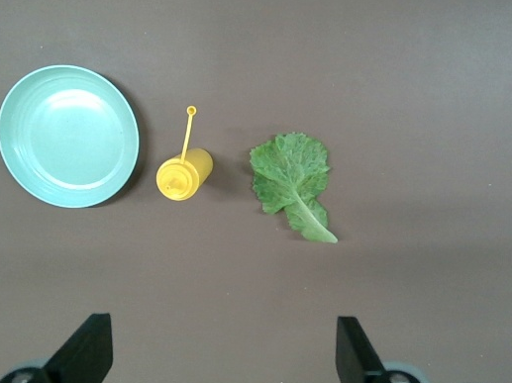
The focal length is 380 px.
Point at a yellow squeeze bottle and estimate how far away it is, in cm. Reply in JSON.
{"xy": [183, 173], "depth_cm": 41.1}
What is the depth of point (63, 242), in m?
0.58
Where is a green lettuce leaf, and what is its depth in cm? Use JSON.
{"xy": [288, 164], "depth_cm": 54.3}
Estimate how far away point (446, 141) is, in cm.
55.1
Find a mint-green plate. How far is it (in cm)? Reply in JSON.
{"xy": [66, 124], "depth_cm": 54.7}
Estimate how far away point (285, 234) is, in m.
0.58
